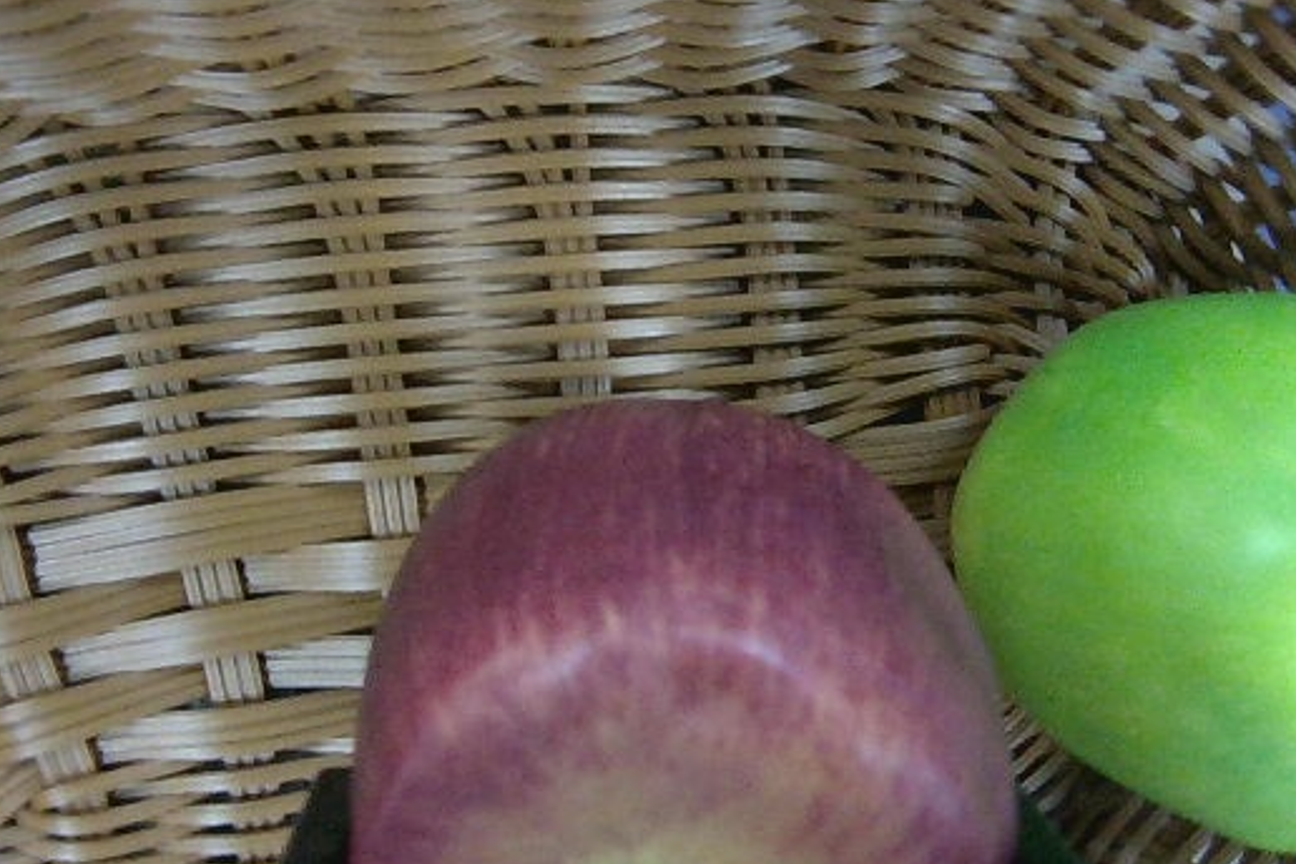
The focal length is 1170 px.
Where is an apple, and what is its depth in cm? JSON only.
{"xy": [681, 747], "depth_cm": 11.1}
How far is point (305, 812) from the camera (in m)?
0.138
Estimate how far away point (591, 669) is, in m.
0.112
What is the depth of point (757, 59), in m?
0.192
